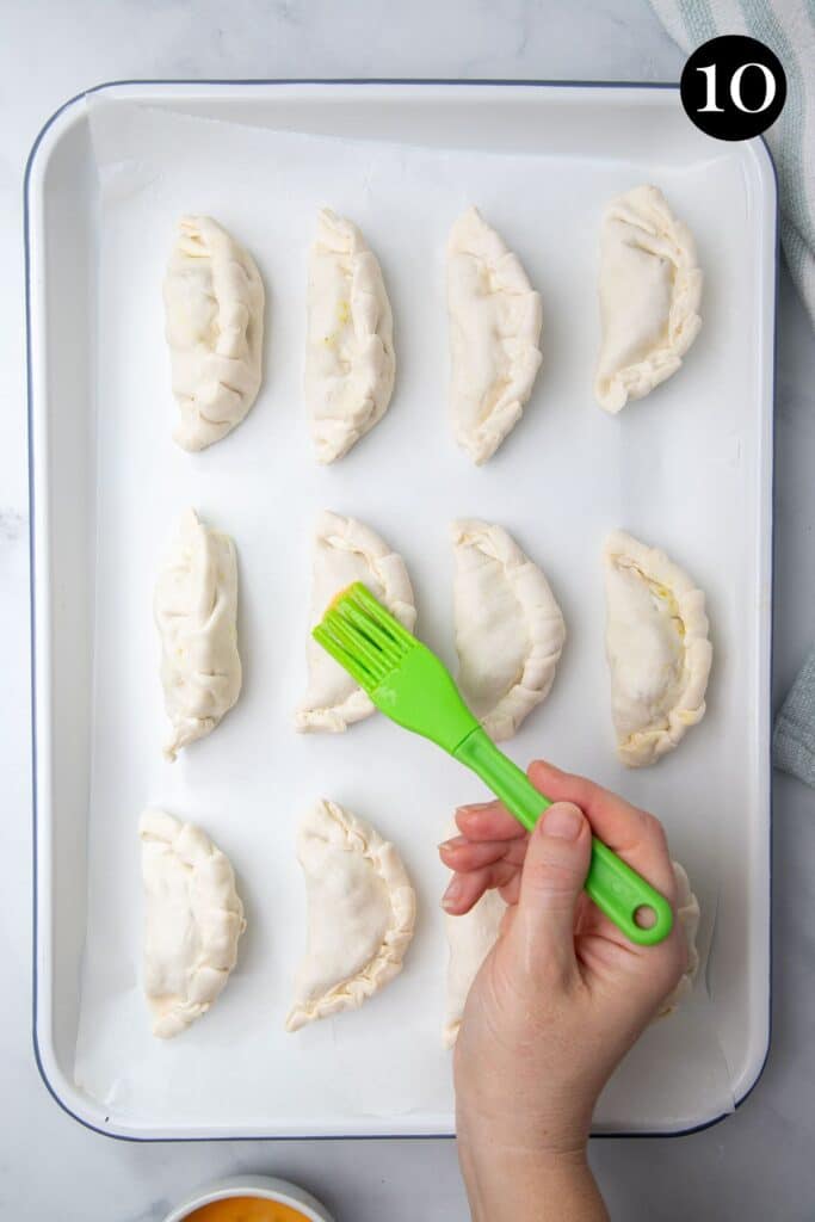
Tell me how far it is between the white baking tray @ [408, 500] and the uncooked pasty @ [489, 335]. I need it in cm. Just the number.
7.5

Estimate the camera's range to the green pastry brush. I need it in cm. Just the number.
60.8

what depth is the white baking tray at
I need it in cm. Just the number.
66.7

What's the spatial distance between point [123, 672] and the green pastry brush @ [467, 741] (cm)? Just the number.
15.3

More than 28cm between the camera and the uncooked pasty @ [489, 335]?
Yes

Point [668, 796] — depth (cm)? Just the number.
66.3

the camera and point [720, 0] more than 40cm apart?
Yes

